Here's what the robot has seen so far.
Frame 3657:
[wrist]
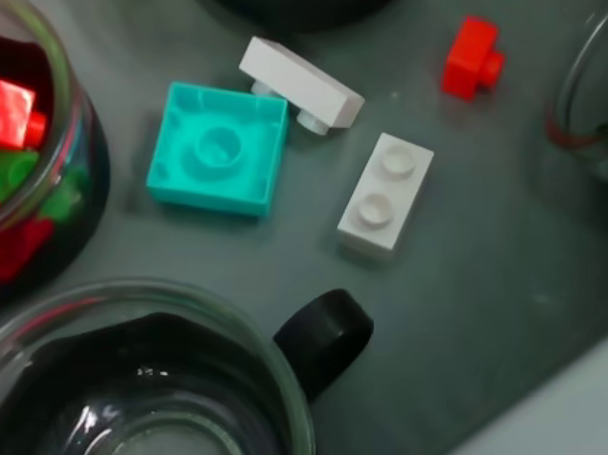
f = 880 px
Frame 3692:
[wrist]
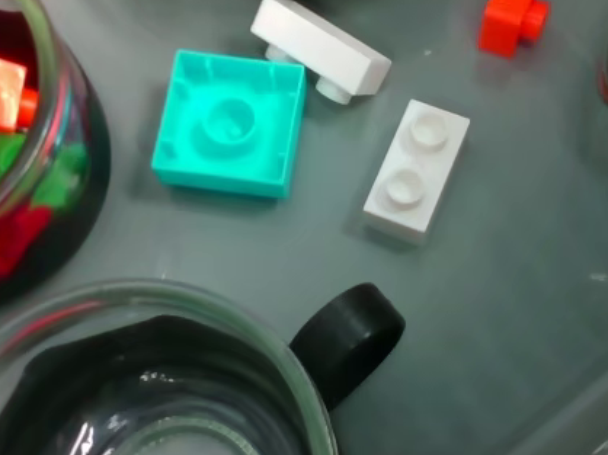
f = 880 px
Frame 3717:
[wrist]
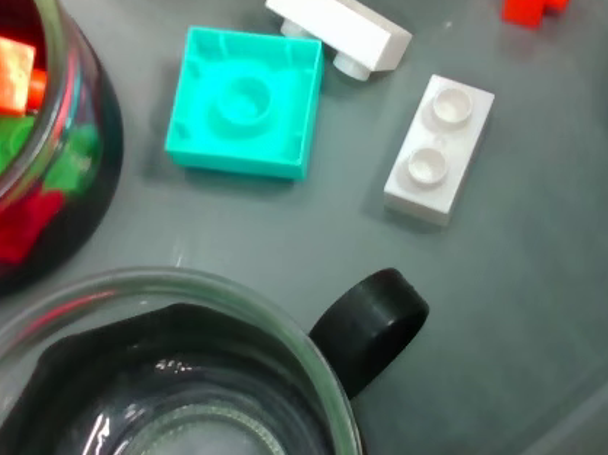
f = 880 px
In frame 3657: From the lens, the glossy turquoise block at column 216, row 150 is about 9.3 inches away.
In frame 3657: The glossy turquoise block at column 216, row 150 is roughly 1.3 inches across.
